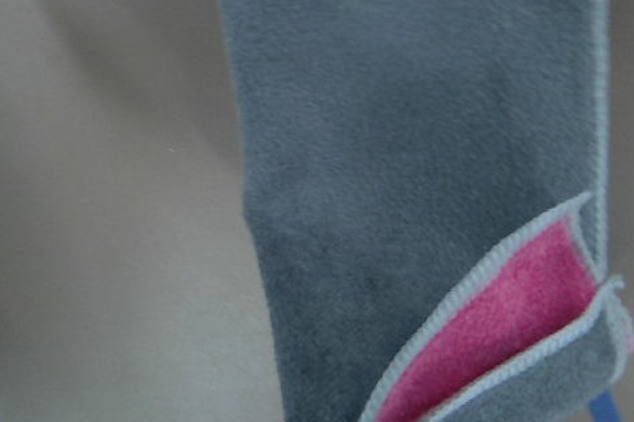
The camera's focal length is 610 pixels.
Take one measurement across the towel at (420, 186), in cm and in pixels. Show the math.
True size ≈ 13.6 cm
Edges: (244, 210), (606, 162)
Size in the image = √((606 − 244)² + (210 − 162)²) = 365 px
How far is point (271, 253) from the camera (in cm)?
24.8
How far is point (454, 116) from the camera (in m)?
0.21
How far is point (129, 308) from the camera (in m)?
0.32
